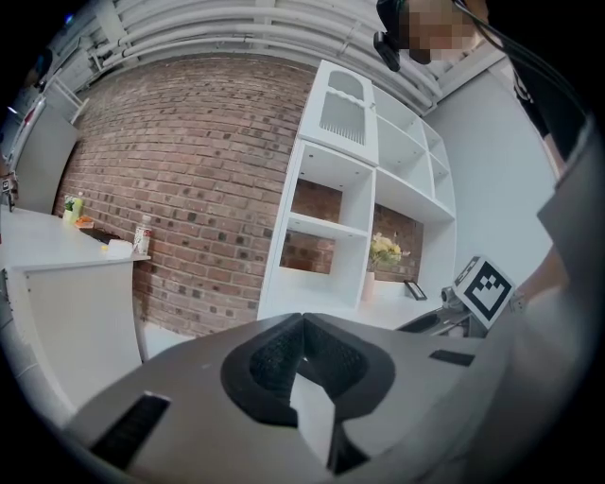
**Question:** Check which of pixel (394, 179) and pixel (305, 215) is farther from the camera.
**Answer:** pixel (305, 215)

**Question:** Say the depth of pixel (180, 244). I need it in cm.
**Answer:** ~54.6 cm

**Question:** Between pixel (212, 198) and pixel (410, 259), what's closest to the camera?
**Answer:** pixel (212, 198)

